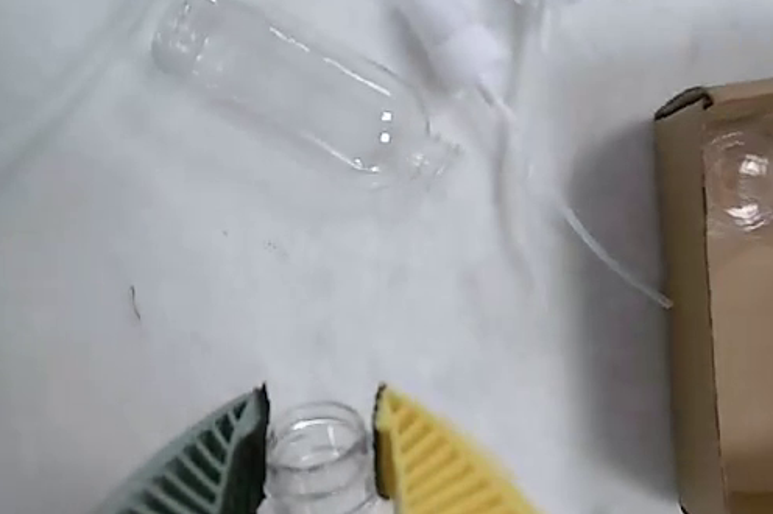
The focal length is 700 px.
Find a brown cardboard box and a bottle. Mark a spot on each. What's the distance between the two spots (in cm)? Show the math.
Brown cardboard box: pixel (753, 335), depth: about 25.7 cm
Bottle: pixel (320, 95), depth: about 27.2 cm
Gap across the image: about 18.3 cm
Depth gap = 27.2 - 25.7 = 1.5 cm
Straight-line distance = sqrt(gap across the image^2 + depth gap^2) = sqrt(18.3^2 + 1.5^2) = 18.4 cm
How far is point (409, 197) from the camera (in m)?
0.271
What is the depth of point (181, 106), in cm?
28.0
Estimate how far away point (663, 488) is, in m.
0.268
